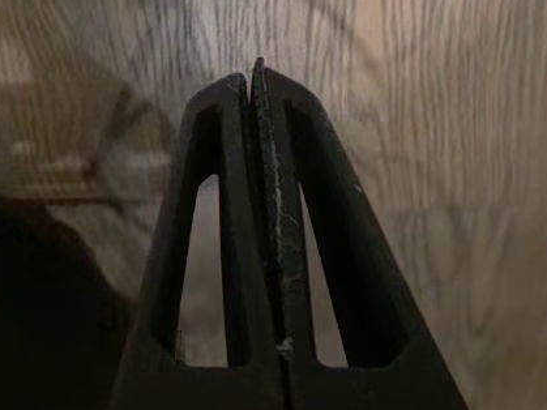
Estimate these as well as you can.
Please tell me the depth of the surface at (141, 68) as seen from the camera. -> 48.3 centimetres
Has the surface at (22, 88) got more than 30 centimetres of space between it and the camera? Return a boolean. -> True
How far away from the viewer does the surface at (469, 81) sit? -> 49.9 centimetres
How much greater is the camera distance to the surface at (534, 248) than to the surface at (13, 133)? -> 8.0 centimetres
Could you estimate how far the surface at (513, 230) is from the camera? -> 57.7 centimetres
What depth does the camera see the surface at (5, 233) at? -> 53.4 centimetres
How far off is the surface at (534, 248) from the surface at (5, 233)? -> 35.1 centimetres
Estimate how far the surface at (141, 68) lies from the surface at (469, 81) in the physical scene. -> 19.1 centimetres
